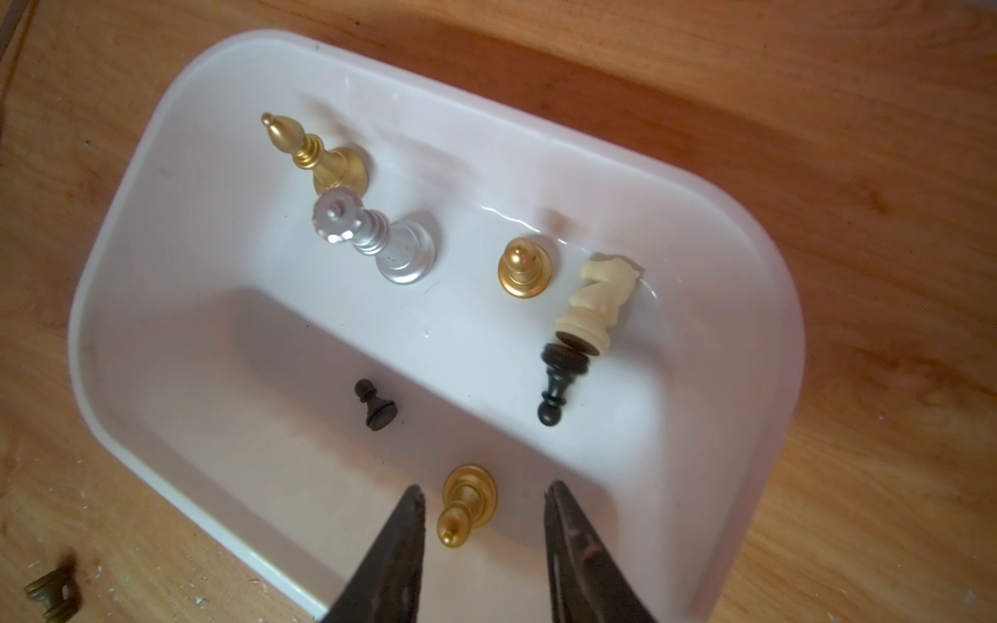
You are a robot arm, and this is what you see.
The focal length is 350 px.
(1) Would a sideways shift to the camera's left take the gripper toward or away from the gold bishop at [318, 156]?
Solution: toward
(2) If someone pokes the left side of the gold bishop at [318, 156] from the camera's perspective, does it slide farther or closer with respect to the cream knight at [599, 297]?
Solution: closer
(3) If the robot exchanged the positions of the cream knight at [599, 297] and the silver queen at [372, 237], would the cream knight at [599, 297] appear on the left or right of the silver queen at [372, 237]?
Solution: left
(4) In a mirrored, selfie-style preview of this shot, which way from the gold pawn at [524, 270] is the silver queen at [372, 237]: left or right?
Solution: right
